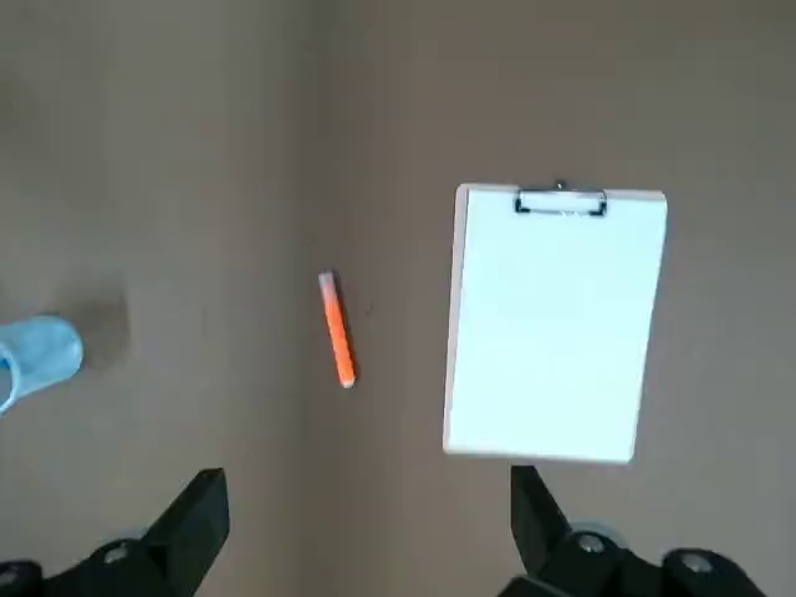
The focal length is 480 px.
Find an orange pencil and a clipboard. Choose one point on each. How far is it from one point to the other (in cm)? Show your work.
Orange pencil: pixel (332, 310), depth ≈ 54.5 cm
Clipboard: pixel (556, 266), depth ≈ 52.7 cm
Difference across the image ≈ 25.2 cm
Depth difference = 54.5 - 52.7 = 1.8 cm
Distance = √(difference across the image² + depth difference²) = √(25.2² + 1.8²) = 25.3 cm
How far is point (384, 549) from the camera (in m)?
0.595
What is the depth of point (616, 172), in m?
0.508
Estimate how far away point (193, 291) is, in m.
0.558
